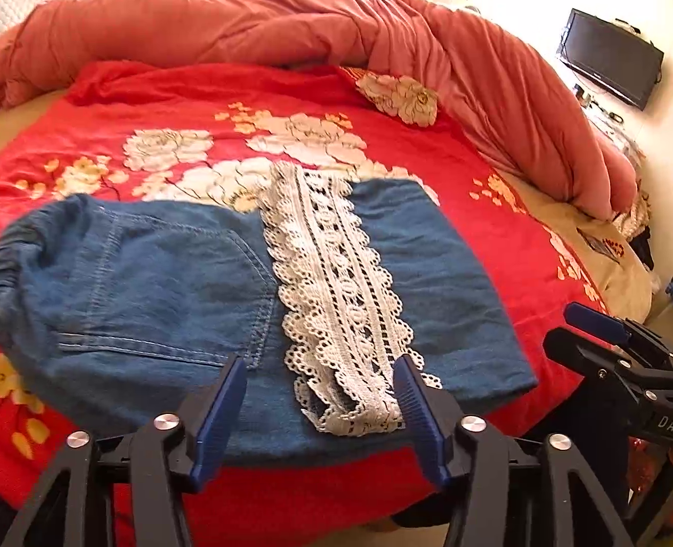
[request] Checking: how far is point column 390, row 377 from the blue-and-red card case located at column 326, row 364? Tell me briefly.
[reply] I'd need a view that shows the blue-and-red card case, and this one doesn't.
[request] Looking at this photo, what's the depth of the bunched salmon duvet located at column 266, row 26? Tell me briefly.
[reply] Estimated at 46.7 cm.
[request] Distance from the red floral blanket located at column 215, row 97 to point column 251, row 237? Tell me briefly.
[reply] It's about 39.2 cm.
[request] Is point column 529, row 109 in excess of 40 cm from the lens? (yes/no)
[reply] Yes.
